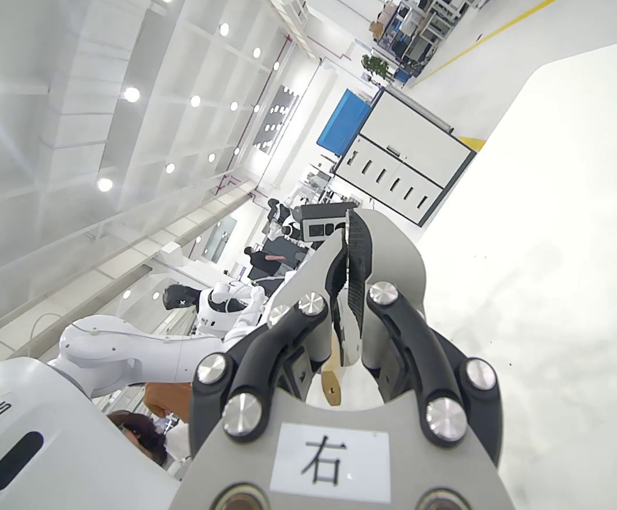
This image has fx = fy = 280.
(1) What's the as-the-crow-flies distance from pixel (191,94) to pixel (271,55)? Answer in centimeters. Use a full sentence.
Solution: The real-world distance between pixel (191,94) and pixel (271,55) is approximately 227.5 cm.
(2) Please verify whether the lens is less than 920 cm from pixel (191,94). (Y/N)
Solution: Y.
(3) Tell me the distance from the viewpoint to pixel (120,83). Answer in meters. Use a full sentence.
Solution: Pixel (120,83) is at a depth of 2.963 m.
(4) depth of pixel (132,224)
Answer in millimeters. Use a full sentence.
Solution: The camera sees pixel (132,224) at a depth of 4576 mm.
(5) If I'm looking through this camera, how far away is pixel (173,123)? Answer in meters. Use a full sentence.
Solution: The estimated depth of pixel (173,123) from the camera is 4.054 m.
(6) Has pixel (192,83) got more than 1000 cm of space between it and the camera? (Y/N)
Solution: N.
